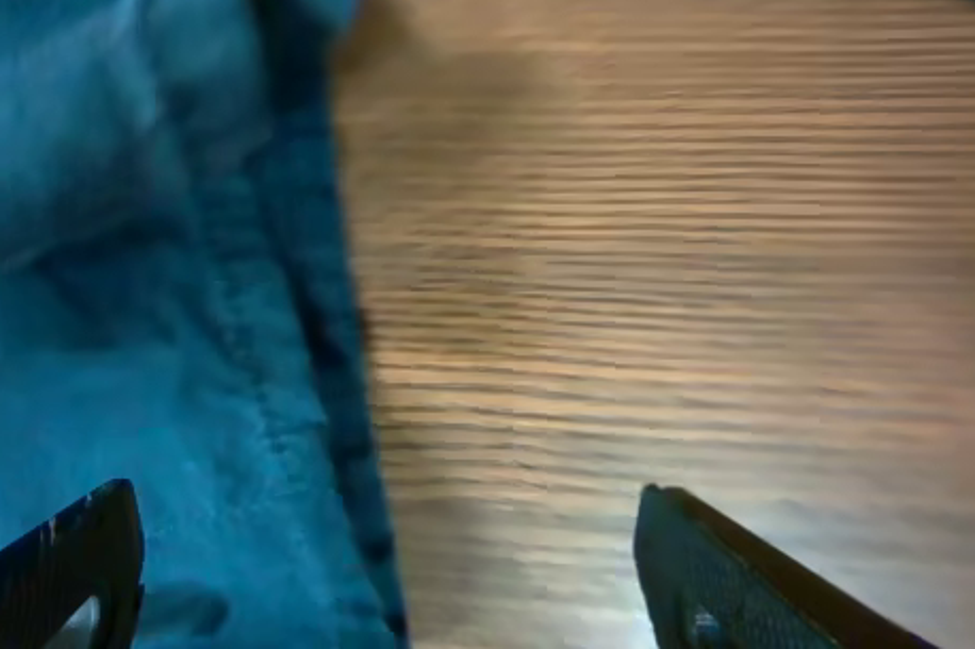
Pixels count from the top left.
Input: how much distance between gripper fingers and the hemmed navy cloth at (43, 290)
(in centimetres) Roughly is fine.
Output: 9cm
